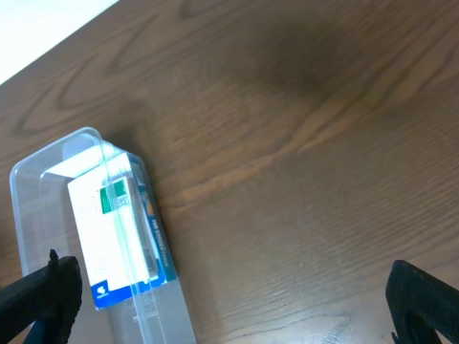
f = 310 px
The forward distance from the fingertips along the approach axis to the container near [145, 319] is 20 centimeters.
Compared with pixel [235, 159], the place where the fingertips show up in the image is lower.
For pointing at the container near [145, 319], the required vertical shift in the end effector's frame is down.
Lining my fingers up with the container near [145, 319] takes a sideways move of 11 centimeters left.
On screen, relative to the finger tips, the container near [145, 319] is lower.
